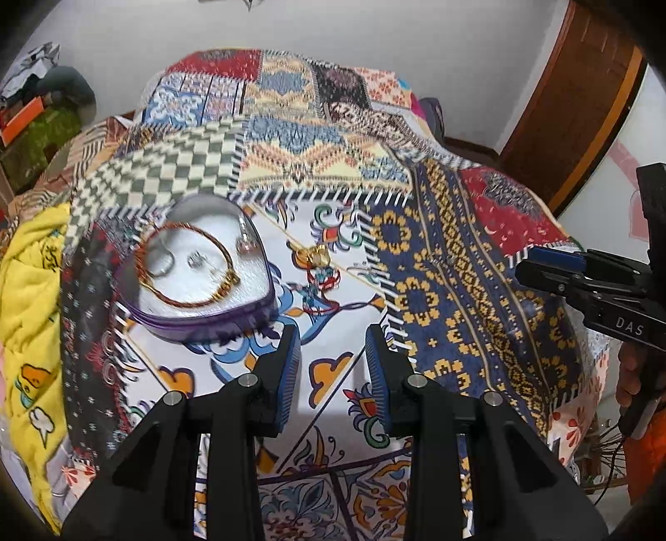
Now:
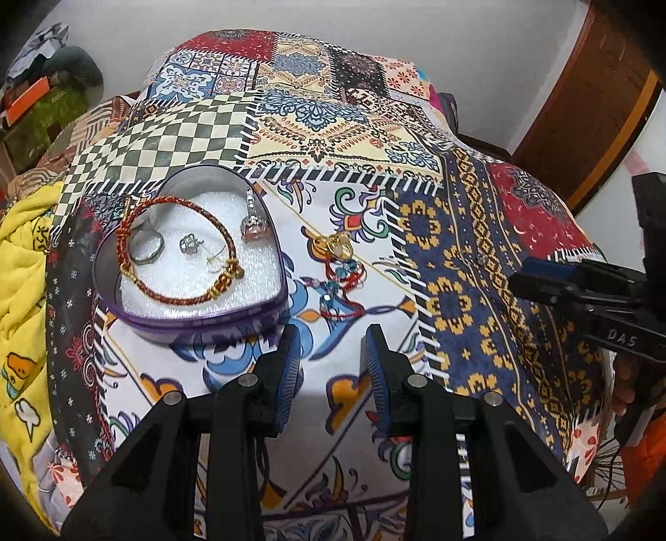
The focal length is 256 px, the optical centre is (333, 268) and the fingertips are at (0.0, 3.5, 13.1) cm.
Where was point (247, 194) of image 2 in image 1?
[239, 216]
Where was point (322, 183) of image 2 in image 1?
[303, 202]
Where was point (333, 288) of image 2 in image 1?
[314, 290]
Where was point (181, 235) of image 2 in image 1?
[188, 252]
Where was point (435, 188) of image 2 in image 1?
[404, 199]
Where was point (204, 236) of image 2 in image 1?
[206, 253]
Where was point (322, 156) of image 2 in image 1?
[302, 179]
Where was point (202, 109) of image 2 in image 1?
[195, 138]
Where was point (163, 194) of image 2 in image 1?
[171, 220]
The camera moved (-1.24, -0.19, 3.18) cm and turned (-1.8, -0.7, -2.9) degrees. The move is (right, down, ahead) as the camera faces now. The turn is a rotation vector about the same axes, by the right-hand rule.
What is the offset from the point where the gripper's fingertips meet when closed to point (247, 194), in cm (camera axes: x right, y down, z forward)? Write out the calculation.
In image 1: (239, 216)
Lens distortion: too large to triangulate
Depth ≈ 13.0 cm
Right of the camera ≈ -4.7 cm
Down from the camera ≈ -4.0 cm
From the fingertips = (right, down, depth) - fingertips = (-4.7, -4.0, 13.0) - (0.0, 3.5, 13.1) = (-4.7, -7.5, -0.1) cm
Would the fingertips close on that exact spot? no
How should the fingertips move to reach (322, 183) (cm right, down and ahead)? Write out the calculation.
In image 1: (303, 202)
Lens distortion: too large to triangulate
Depth ≈ 17.9 cm
Right of the camera ≈ -0.8 cm
Down from the camera ≈ -6.1 cm
From the fingertips = (right, down, depth) - fingertips = (-0.8, -6.1, 17.9) - (0.0, 3.5, 13.1) = (-0.8, -9.6, 4.8) cm
Would the fingertips close on that exact spot? no
